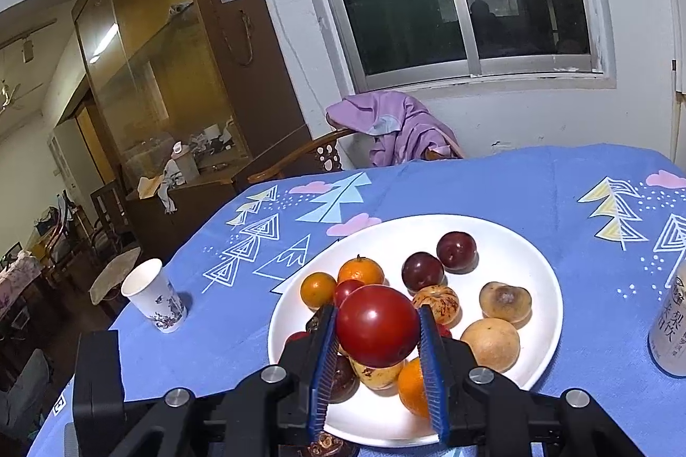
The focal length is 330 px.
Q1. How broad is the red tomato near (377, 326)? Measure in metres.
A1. 0.029

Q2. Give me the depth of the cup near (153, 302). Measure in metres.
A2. 0.333

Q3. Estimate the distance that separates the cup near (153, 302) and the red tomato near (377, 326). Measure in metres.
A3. 0.372

